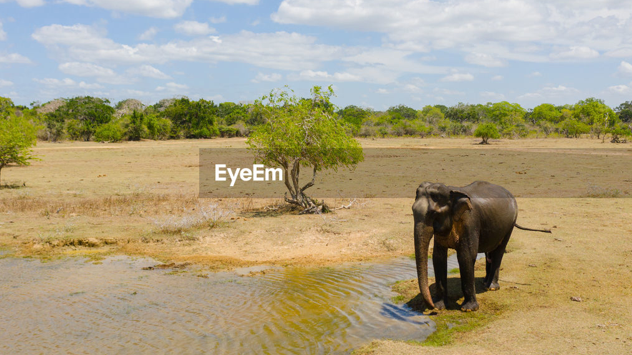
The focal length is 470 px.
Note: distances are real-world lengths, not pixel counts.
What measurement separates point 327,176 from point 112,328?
2043cm

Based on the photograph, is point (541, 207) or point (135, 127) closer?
point (541, 207)

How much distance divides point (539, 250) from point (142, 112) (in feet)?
234

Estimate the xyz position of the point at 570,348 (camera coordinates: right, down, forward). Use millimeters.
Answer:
(3112, 2088, 5770)

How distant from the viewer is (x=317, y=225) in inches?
554

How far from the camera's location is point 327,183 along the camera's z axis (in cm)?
2491

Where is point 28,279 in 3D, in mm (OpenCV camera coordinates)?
(-5968, 2119, 9859)

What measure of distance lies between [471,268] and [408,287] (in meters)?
1.84

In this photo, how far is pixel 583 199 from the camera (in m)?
17.4

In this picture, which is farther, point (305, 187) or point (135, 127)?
point (135, 127)

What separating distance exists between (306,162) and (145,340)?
10.3 meters

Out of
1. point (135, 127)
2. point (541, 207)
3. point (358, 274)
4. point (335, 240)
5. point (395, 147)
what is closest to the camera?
point (358, 274)

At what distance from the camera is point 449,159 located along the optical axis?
35078 millimetres

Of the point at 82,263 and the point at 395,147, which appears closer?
the point at 82,263

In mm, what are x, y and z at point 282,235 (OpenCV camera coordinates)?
(-938, 1642, 13305)

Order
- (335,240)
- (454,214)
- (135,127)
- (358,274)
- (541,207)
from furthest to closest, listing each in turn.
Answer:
(135,127)
(541,207)
(335,240)
(358,274)
(454,214)

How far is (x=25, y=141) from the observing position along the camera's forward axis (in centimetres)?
2443

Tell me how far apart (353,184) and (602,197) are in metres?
11.0

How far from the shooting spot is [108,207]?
17392mm

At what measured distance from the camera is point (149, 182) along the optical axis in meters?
25.6

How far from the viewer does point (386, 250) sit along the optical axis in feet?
39.9

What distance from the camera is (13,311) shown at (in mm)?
8137

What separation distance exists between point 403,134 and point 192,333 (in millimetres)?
67548
